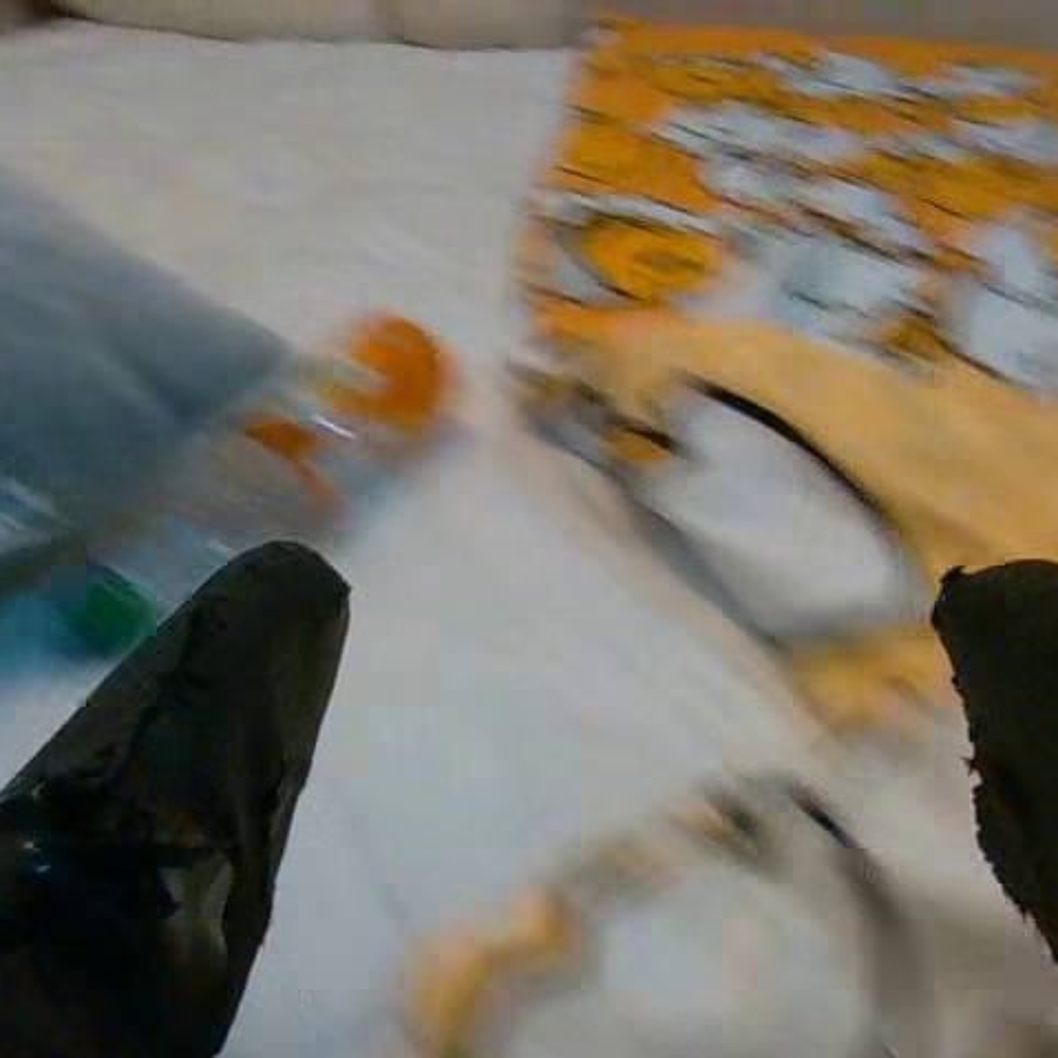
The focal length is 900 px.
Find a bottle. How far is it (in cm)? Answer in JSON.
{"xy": [347, 414], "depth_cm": 32.9}
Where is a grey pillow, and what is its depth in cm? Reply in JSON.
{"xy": [47, 365], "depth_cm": 25.8}
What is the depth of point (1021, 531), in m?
0.29
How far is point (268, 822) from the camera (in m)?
0.08
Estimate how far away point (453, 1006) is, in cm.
23.8
